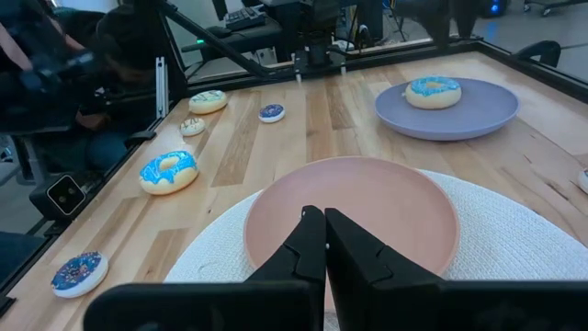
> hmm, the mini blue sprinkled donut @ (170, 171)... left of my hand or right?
Should be left.
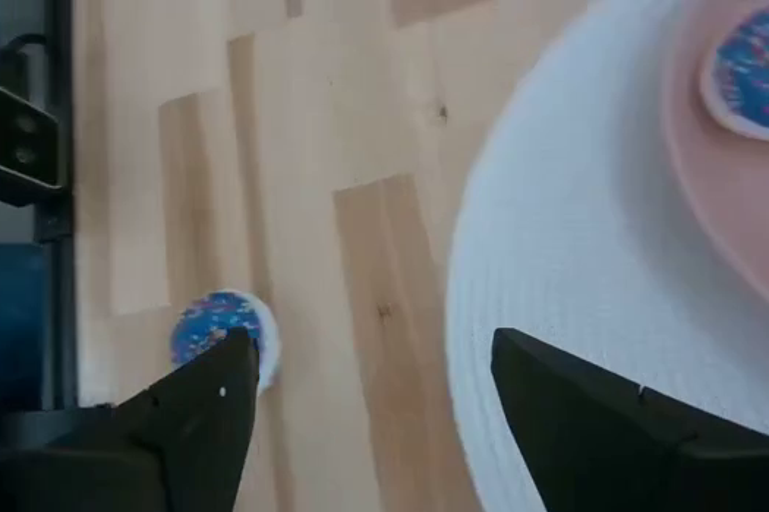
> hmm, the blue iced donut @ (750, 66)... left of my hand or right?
Should be right.
